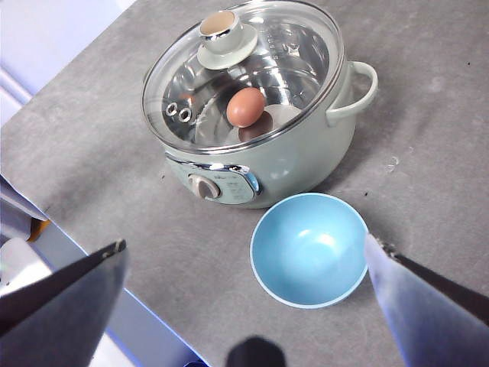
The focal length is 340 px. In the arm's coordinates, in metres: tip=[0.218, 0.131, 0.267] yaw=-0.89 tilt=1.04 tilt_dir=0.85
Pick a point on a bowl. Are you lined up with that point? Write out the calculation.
Bowl: at (306, 250)
Where the gripper would land if lowered vertically: (319, 366)
Offset right in the image ≈ 0.000 m
Offset up in the image ≈ 0.114 m
Image right, in the arm's axes = (cos(yaw), sin(yaw)) = (cos(-0.89), sin(-0.89)) = (0.629, -0.777)
Image up, in the arm's axes = (-sin(yaw), cos(yaw)) = (0.777, 0.629)
Move = offset right × image right + offset up × image up = 0.000 × (0.629, -0.777) + 0.114 × (0.777, 0.629) = (0.089, 0.072) m
Goal = tip + move = (0.218, 0.131) + (0.089, 0.072) = (0.307, 0.203) m
Length of the move = √(0.089² + 0.072²) = 0.114 m
Lined up (within 0.02 m)? 0.114 ≥ 0.02, so no
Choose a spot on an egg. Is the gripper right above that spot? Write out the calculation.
Egg: at (247, 103)
Where the gripper would land if lowered vertically: (319, 366)
Offset right in the image ≈ -0.049 m
Offset up in the image ≈ 0.276 m
Image right, in the arm's axes = (cos(yaw), sin(yaw)) = (cos(-0.89), sin(-0.89)) = (0.629, -0.777)
Image up, in the arm's axes = (-sin(yaw), cos(yaw)) = (0.777, 0.629)
Move = offset right × image right + offset up × image up = -0.049 × (0.629, -0.777) + 0.276 × (0.777, 0.629) = (0.184, 0.212) m
Goal = tip + move = (0.218, 0.131) + (0.184, 0.212) = (0.402, 0.343) m
Length of the move = √(0.184² + 0.212²) = 0.281 m
Lined up (within 0.02 m)? 0.281 ≥ 0.02, so no
